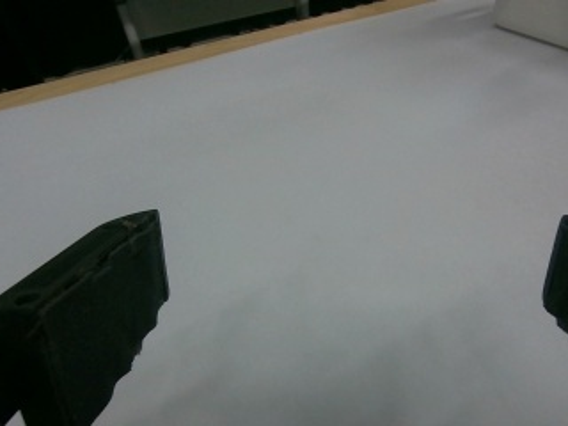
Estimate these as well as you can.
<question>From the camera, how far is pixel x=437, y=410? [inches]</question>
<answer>5.3 inches.</answer>
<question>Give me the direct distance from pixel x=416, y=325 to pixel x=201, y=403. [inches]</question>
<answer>3.6 inches.</answer>
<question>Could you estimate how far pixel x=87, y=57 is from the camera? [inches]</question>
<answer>61.1 inches.</answer>
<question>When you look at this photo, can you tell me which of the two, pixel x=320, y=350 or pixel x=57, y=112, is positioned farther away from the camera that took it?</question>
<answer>Pixel x=57, y=112.</answer>
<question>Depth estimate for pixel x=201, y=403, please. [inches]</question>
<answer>5.8 inches.</answer>
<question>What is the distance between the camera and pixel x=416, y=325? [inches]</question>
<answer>6.3 inches.</answer>
